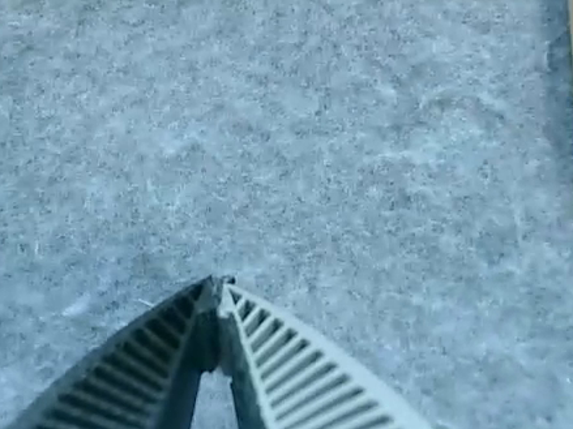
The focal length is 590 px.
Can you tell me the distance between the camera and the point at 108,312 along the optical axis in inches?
6.41

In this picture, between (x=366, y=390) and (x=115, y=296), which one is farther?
(x=115, y=296)

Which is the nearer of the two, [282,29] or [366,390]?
[366,390]

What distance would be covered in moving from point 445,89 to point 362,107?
0.90 inches

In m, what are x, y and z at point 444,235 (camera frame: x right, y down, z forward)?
(0.041, 0.005, 0.155)

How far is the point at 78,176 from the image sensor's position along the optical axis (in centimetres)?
17.3

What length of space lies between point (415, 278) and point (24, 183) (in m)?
0.118

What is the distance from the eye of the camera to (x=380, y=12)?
17.1cm

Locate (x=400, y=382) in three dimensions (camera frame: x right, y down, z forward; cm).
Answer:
(2.8, 4.2, 14.9)

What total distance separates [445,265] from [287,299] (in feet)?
0.136

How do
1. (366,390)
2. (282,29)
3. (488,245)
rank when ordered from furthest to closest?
1. (282,29)
2. (488,245)
3. (366,390)

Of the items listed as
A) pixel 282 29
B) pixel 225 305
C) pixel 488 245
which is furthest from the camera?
pixel 282 29

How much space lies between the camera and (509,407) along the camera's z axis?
14.4cm

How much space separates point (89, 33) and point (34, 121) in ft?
0.108

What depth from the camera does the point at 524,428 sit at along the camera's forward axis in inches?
5.61

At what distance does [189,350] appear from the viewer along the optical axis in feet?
0.365

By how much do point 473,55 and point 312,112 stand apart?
46mm

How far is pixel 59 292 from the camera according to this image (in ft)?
0.544

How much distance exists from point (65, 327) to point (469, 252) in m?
0.111

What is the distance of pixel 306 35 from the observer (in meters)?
0.173

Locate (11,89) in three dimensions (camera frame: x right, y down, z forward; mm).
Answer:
(-87, -40, 183)

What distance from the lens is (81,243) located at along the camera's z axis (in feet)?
0.552
